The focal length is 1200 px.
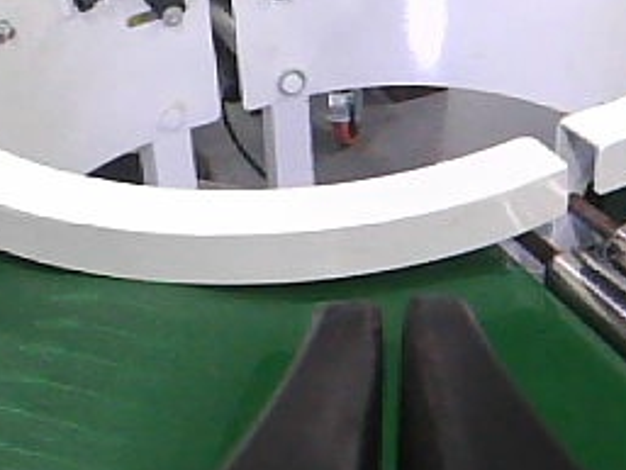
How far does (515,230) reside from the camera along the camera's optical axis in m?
0.629

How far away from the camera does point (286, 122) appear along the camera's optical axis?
1.184 meters

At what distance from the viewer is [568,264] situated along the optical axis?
0.630 m

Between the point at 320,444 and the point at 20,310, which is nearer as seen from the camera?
the point at 320,444

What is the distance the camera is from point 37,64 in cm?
96.7

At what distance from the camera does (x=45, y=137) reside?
0.976 m

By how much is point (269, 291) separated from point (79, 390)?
0.344 feet

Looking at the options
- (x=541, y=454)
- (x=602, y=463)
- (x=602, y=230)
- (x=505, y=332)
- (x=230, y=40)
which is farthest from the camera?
(x=230, y=40)

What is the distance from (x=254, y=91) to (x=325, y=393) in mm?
1066

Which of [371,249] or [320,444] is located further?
[371,249]

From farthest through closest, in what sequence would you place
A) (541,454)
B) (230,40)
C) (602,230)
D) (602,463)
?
(230,40), (602,230), (602,463), (541,454)

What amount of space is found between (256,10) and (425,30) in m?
0.159

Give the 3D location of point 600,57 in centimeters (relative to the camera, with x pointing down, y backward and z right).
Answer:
(-15.3, -102.8, 25.0)

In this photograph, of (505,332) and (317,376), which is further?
(505,332)

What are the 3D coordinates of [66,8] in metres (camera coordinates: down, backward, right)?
(-0.185, -0.986, -0.200)

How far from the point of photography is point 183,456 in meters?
0.535

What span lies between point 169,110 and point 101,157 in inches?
3.41

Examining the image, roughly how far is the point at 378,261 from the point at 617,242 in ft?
0.434

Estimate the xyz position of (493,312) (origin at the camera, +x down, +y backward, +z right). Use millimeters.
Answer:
(38, -600, 89)

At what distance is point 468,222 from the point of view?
617mm

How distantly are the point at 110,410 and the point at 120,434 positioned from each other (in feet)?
0.052

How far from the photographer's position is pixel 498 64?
1106 mm

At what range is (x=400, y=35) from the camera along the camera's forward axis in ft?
3.710
